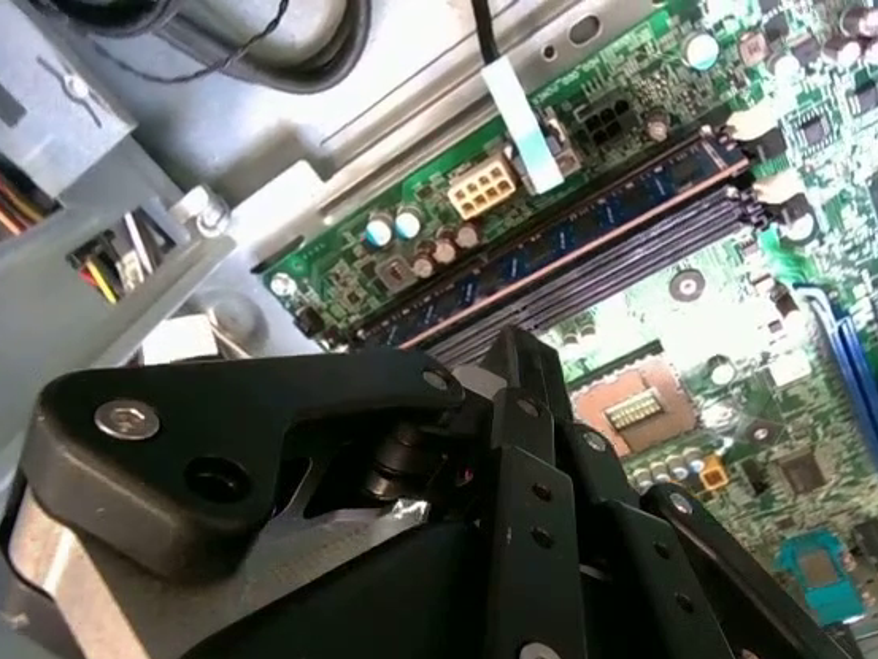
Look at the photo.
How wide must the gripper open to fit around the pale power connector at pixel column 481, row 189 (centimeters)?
1.4 centimetres
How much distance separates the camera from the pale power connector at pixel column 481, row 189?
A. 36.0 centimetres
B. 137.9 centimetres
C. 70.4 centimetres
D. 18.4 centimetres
D.
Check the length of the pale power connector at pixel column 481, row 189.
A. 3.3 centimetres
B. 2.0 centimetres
B.
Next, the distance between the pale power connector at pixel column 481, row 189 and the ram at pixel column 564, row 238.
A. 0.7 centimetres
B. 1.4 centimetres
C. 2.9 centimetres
C.
